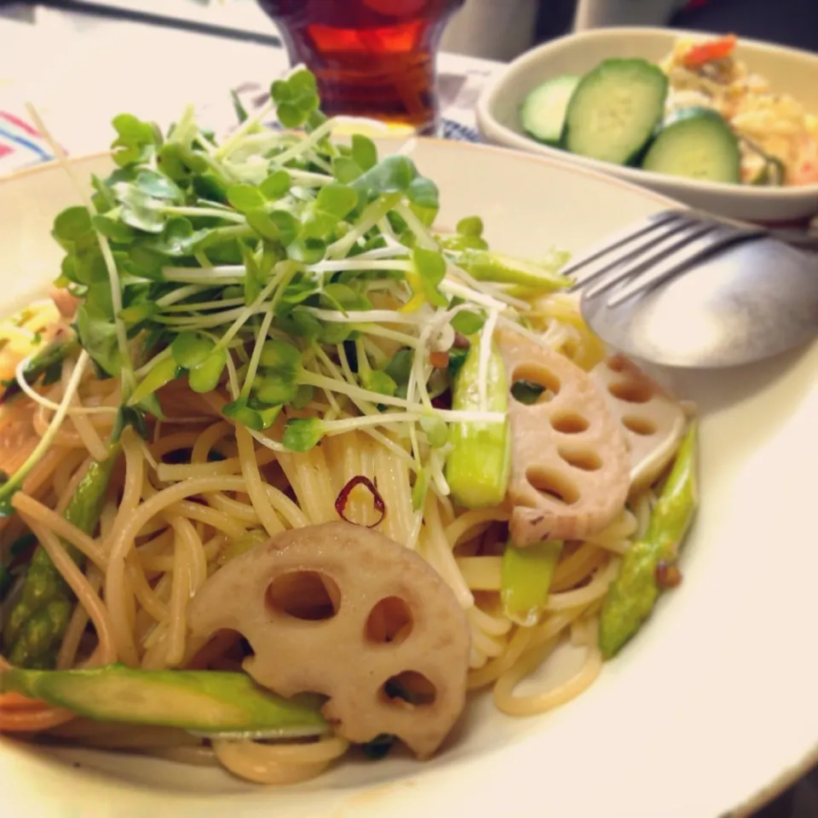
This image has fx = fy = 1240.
What depth does the camera see the red chili flake at [346, 497] at? 23.6 centimetres.
Report the depth value at the cucumber slice at [615, 110]. 38.9 centimetres.
How much distance separates the camera from the fork tines at [652, 252]? 28.8 centimetres.
How far would I have to move to get from the cucumber slice at [615, 110] to the red chili flake at [346, 497] in a straight line? 20.4 centimetres.
how far is it the asparagus spear at [652, 553] to the fork tines at [652, 252] 7.8 centimetres.
I'd like the distance from the camera to the asparagus spear at [652, 553]. 24.6 centimetres.
